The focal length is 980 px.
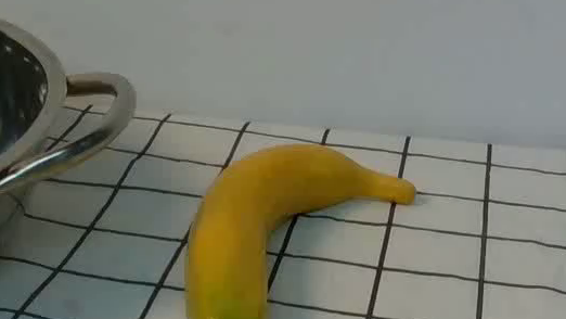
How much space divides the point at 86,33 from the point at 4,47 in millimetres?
99

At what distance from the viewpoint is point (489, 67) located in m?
0.508

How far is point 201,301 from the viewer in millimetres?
360

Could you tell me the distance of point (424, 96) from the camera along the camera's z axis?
52.2 centimetres

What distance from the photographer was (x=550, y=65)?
501 mm

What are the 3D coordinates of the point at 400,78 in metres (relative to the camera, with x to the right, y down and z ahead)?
(0.062, -0.042, 0.521)

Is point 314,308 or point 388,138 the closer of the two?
point 314,308

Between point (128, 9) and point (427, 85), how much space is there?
162 millimetres

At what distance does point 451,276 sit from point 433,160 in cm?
10.6

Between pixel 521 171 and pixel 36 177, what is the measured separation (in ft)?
0.820

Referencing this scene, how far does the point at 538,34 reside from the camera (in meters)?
0.494

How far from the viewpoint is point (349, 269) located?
42.0cm

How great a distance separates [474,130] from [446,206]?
74mm

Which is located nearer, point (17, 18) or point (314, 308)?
point (314, 308)

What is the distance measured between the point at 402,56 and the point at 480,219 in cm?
10.3

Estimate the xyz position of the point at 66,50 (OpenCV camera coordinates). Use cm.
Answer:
(-11.8, -5.9, 55.1)

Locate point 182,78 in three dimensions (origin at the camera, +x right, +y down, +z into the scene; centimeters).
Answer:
(-5.5, -4.4, 54.6)

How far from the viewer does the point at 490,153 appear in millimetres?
516

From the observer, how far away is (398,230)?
0.449 m

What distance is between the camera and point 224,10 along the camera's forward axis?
1.709 feet
